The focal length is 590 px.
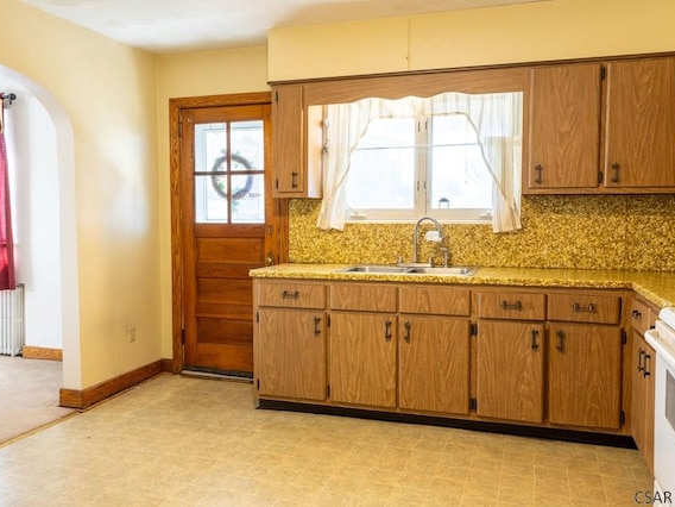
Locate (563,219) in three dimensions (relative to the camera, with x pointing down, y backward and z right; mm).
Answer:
(-214, -3726, 1427)

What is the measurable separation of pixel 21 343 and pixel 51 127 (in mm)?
1919

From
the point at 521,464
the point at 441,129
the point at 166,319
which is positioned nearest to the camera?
the point at 521,464

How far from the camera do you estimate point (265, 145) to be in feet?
14.2

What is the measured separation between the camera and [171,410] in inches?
149

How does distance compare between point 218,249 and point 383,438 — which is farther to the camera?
point 218,249

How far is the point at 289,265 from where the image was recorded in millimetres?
4052

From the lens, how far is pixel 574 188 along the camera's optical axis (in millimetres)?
3456

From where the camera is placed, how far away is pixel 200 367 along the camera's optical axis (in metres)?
4.62

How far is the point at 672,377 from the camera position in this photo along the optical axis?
6.66 ft

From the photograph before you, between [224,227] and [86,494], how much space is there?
7.41ft

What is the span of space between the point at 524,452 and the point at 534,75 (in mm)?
2127

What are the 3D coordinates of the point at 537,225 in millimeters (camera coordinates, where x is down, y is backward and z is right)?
(-178, -3771, 1279)

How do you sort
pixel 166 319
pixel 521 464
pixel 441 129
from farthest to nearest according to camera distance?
1. pixel 166 319
2. pixel 441 129
3. pixel 521 464

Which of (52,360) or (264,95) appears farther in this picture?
(52,360)

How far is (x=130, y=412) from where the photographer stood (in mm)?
3743

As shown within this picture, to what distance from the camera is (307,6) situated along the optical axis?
3.49 m

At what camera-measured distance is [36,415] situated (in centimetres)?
367

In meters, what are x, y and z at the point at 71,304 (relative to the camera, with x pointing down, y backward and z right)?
(0.33, -3.81, -1.73)

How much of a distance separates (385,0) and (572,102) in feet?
4.03

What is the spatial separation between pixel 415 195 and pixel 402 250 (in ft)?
1.28

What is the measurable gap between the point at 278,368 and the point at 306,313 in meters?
0.41

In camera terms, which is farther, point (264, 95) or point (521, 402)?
point (264, 95)
